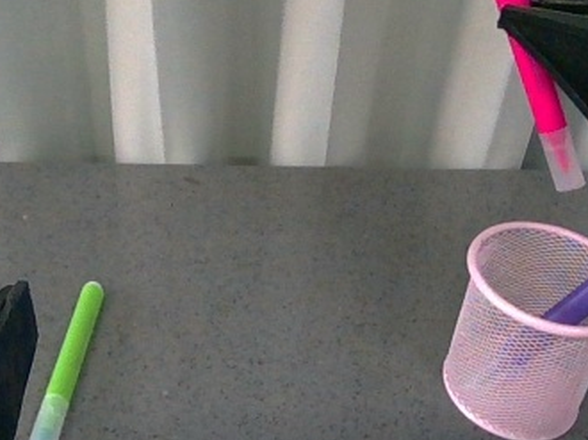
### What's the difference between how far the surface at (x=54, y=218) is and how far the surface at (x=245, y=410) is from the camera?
14.3 centimeters

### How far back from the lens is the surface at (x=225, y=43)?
61.4 centimeters

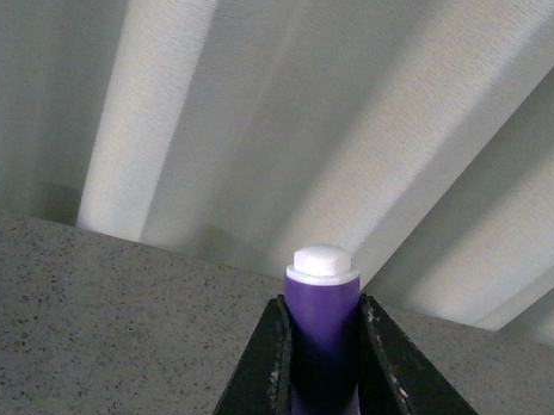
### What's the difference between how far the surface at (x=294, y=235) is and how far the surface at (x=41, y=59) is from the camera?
9.8 centimeters

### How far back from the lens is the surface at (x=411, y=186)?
31.9 centimeters

